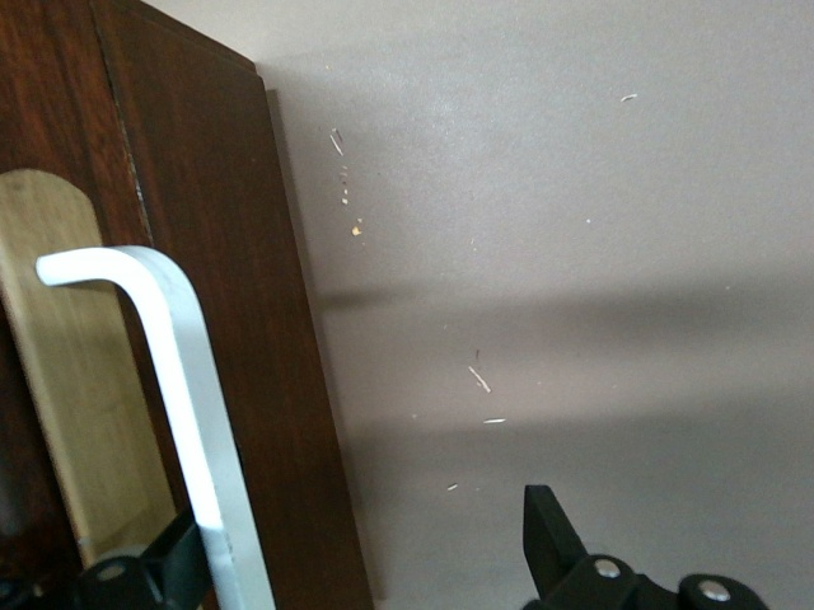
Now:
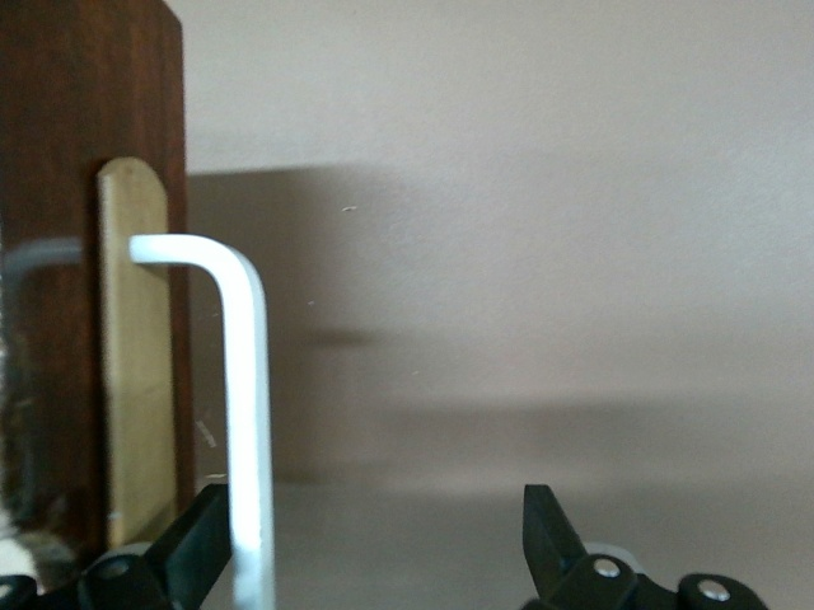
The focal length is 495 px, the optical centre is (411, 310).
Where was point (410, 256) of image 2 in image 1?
[717, 141]
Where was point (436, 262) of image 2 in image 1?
[756, 143]
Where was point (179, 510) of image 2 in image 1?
on the gripper
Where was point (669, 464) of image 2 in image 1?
out of view
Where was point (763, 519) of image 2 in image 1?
out of view
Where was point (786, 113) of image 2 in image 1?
out of view
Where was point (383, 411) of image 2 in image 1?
[689, 334]
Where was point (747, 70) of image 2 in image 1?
out of view
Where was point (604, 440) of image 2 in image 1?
out of view
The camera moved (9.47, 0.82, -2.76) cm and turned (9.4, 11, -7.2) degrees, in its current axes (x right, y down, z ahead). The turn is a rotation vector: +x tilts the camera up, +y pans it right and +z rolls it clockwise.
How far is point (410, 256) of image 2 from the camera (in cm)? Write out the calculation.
In image 1: (717, 141)
Lens distortion: small
With the camera's turn undone = (717, 141) rotated by (-9.4, -11, 7.2) degrees = (602, 267)
Shift in x = 602 - 410 = 192 px
Pixels from centre = 602 - 411 = 191 px
Depth = (focal length * move right - pixels from centre * move ahead) / shift = (495 * 9.47 - 191 * (-2.76)) / 192 = (4687.65 - (-527.16)) / 192 = 5214.81 / 192 = 27.2 cm
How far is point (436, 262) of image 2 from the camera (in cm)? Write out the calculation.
In image 1: (756, 143)
Lens distortion: small
With the camera's turn undone = (756, 143) rotated by (-9.4, -11, 7.2) degrees = (633, 274)
Shift in x = 633 - 436 = 197 px
Pixels from centre = 633 - 411 = 222 px
Depth = (focal length * move right - pixels from centre * move ahead) / shift = (495 * 9.47 - 222 * (-2.76)) / 197 = (4687.65 - (-612.72)) / 197 = 5300.37 / 197 = 26.9 cm
